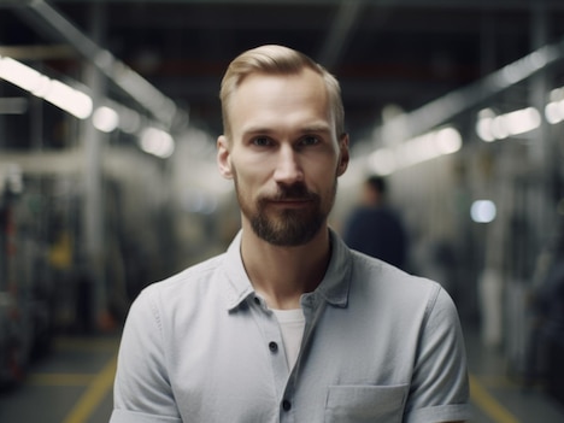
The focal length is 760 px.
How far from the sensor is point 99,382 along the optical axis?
20.5ft

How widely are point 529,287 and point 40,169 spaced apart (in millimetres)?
5320

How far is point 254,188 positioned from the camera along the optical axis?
1.49 meters

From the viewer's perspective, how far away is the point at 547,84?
6.72 m

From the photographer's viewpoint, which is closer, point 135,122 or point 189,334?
point 189,334

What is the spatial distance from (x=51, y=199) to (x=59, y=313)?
136 centimetres

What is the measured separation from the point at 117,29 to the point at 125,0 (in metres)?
4.73

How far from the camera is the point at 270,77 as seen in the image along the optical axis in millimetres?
1506

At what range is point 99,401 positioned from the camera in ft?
18.4

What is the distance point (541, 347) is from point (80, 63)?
247 inches

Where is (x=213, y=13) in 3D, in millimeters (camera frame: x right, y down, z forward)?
(-929, -2698, 10433)

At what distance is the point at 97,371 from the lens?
21.9 ft

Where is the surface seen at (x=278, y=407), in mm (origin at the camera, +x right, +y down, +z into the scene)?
(-6, 379, 1474)

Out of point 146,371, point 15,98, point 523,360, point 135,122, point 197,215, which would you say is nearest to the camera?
point 146,371

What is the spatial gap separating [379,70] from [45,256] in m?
7.48

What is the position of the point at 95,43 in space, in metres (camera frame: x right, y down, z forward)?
(-1.96, -1.76, 8.02)

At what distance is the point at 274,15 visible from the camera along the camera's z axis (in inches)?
420

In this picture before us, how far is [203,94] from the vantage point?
14.4m

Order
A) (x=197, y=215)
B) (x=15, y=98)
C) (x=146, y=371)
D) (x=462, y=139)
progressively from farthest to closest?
(x=197, y=215), (x=462, y=139), (x=15, y=98), (x=146, y=371)

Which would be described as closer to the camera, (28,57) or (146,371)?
(146,371)

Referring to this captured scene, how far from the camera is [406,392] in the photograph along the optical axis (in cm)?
152

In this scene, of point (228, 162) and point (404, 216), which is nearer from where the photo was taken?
point (228, 162)

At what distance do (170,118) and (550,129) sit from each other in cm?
893
